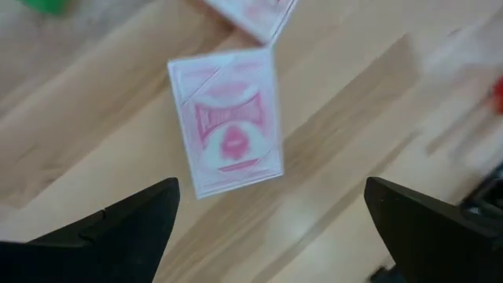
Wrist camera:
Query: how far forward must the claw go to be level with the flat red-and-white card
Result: 6.4 centimetres
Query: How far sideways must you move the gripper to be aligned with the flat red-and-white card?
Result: left: 2.7 centimetres
